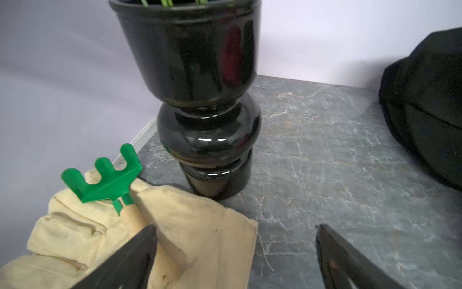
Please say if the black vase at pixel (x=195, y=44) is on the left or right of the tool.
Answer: left
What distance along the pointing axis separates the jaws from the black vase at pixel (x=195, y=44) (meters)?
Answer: 0.03 meters
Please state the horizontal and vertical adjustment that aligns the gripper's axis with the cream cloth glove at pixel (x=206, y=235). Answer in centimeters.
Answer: 3 centimeters to the left / 7 centimeters down
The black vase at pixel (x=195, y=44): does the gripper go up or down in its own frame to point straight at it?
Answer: up
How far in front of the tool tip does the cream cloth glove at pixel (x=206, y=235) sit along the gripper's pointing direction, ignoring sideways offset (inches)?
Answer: 2 inches
